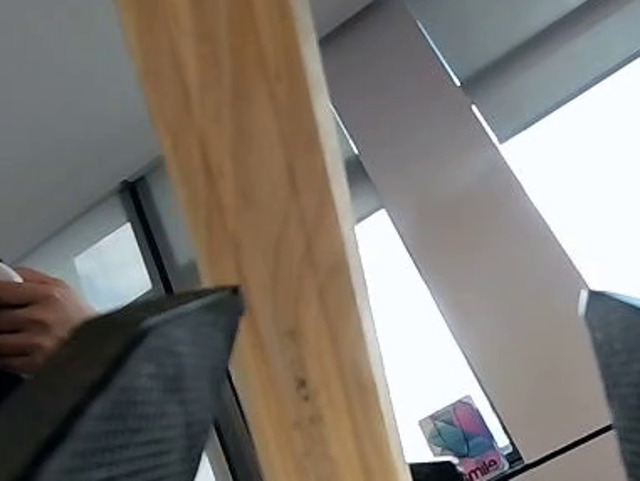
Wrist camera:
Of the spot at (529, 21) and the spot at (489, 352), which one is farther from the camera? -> It's the spot at (529, 21).
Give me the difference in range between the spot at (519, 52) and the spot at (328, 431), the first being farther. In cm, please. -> By about 177 cm.
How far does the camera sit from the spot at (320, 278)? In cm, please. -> 14 cm from the camera.
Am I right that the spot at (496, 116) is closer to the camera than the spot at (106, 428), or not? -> no
